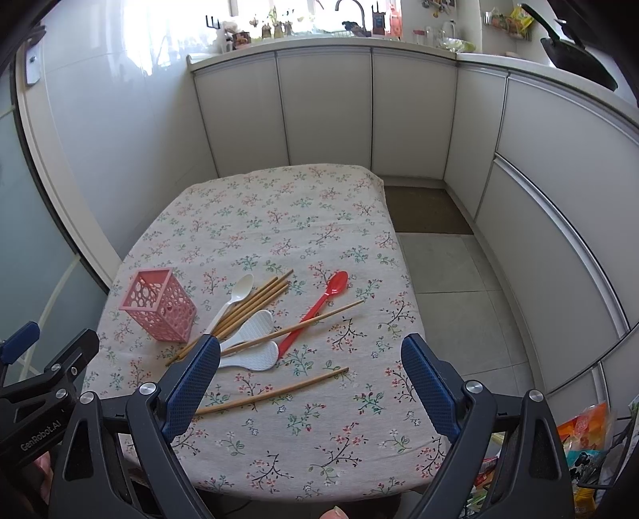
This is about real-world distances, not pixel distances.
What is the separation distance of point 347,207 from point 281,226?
0.16m

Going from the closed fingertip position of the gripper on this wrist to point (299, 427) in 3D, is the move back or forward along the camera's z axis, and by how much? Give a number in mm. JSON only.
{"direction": "forward", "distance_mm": 127}

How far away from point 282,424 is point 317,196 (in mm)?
508

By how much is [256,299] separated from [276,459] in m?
0.25

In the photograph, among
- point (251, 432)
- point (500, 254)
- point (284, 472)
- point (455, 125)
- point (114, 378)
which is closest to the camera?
point (284, 472)

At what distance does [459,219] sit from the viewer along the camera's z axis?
3.341 ft

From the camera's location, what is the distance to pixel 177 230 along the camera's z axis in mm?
557

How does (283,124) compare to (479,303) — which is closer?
(479,303)

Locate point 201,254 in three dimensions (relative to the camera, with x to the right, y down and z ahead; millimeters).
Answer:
(-235, -31, 487)

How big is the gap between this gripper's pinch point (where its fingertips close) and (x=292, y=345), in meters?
0.22

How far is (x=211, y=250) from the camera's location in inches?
19.43

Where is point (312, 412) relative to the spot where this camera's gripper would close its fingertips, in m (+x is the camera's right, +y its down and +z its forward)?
(0.000, 0.142, 0.141)

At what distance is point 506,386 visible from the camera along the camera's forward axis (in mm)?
491

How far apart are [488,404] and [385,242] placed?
424 mm

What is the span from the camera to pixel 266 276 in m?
0.43

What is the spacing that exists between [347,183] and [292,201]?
0.16 metres

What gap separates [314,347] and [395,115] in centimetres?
106.7

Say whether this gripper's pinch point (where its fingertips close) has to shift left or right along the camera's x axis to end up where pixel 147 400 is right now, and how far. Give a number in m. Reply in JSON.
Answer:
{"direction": "left", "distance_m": 0.055}

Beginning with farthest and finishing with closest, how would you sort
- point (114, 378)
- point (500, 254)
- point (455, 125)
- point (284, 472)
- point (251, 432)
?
point (455, 125) → point (500, 254) → point (114, 378) → point (251, 432) → point (284, 472)

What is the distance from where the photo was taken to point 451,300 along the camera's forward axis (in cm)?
72.5

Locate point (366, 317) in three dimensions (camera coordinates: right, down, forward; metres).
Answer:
(0.081, 0.072, 0.356)

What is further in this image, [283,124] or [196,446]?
[283,124]

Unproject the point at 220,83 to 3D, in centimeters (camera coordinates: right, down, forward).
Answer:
(-42.0, -85.6, 82.6)

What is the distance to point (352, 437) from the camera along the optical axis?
243 millimetres

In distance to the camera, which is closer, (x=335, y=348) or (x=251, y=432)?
(x=251, y=432)

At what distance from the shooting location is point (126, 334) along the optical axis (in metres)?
0.35

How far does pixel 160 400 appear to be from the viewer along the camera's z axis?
0.06 metres
